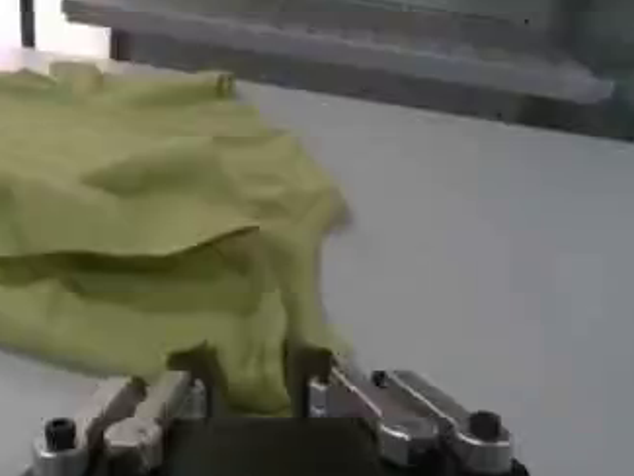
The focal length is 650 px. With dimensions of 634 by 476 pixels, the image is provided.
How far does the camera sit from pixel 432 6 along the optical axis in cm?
136.0

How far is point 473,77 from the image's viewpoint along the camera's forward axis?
1050 millimetres

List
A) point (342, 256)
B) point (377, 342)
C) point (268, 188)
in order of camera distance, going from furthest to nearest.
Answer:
point (268, 188) → point (342, 256) → point (377, 342)

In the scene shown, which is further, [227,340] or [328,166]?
[328,166]

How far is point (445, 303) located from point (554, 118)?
1.184 meters

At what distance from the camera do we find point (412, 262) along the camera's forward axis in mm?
324

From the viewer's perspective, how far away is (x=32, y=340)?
0.222m

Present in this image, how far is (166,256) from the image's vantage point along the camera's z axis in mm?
275

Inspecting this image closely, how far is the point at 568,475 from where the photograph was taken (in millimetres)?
221

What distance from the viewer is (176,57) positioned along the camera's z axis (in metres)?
1.409

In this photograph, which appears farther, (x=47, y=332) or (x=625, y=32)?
(x=625, y=32)

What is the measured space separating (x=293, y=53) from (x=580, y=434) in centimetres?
88.3

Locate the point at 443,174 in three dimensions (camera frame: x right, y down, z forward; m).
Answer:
(0.081, -0.042, 0.436)

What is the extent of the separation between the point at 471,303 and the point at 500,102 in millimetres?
1189

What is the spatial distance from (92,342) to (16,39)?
170.1cm

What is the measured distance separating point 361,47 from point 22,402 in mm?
920

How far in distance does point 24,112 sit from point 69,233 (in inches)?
7.34

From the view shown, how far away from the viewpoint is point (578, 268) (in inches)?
13.76

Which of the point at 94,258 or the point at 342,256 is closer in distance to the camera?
the point at 94,258

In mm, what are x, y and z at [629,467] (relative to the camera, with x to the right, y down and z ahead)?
(103, 76, 230)

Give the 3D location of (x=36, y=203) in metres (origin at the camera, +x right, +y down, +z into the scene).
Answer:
(-0.123, -0.015, 0.269)

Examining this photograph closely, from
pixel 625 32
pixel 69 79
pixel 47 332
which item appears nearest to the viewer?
pixel 47 332

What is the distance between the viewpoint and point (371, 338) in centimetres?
26.5
